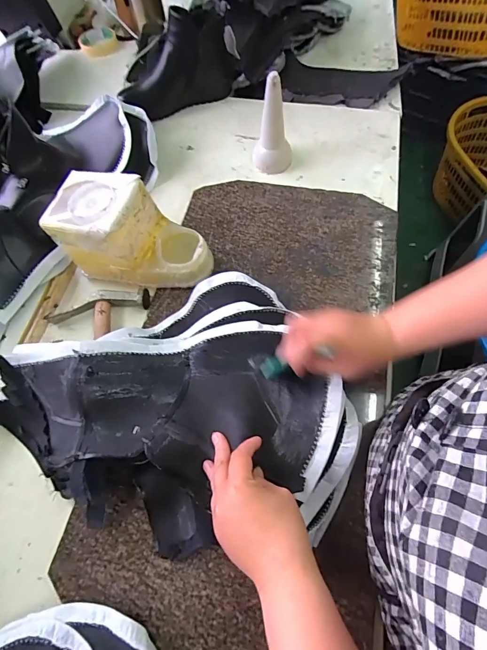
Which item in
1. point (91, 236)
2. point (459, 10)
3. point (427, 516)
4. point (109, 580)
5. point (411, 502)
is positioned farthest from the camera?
point (459, 10)

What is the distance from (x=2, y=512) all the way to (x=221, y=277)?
398mm

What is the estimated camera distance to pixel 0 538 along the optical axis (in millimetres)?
418

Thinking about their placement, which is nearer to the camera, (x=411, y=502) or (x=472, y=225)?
(x=411, y=502)

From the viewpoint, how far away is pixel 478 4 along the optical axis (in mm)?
1337

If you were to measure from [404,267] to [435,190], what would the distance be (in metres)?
0.422

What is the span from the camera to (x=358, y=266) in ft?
1.743

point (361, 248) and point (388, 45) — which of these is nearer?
point (361, 248)

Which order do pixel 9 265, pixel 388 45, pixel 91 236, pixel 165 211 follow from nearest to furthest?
pixel 91 236, pixel 9 265, pixel 165 211, pixel 388 45

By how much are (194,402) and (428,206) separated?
157.3 cm

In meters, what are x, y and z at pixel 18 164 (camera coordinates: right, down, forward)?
(-0.376, -0.268, 0.587)

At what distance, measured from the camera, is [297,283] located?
1.718 feet

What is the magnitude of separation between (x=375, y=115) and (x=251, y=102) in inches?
10.26

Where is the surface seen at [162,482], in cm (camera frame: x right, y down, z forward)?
(-9.0, 17.5, 39.1)

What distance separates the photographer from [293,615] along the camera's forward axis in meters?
0.253

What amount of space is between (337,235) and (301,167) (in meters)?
0.182

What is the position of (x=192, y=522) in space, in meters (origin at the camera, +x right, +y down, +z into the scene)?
(-0.056, 0.216, 0.385)

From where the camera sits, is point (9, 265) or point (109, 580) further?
point (9, 265)

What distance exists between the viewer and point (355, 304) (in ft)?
1.653

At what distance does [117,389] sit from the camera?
398mm

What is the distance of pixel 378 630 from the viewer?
0.351 metres

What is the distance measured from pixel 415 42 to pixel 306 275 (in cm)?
176.9

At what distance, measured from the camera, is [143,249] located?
1.652 feet
